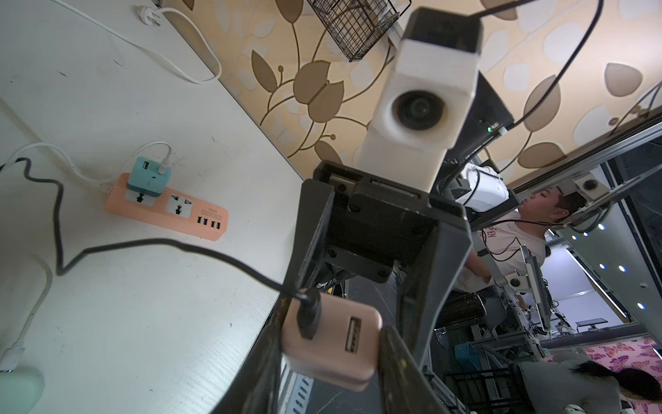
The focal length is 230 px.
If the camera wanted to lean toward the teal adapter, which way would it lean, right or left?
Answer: left
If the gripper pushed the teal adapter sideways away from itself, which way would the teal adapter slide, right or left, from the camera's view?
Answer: left
